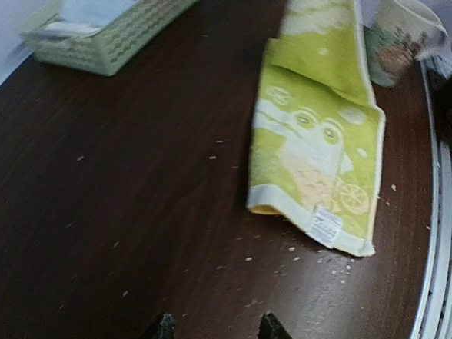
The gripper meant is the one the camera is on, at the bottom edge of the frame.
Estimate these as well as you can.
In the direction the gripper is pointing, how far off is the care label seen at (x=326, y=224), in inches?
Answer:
5.1 inches.
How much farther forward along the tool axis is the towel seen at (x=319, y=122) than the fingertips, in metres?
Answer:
0.228 metres.
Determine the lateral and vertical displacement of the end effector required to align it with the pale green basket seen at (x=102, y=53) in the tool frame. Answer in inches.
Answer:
5.7 inches to the left / 5.3 inches up.
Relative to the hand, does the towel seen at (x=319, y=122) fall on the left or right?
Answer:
Right.
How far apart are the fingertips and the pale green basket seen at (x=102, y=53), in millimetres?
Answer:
327 millimetres.
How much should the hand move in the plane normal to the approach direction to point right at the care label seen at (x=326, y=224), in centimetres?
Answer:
10.3 centimetres to the right / 3.3 centimetres down.
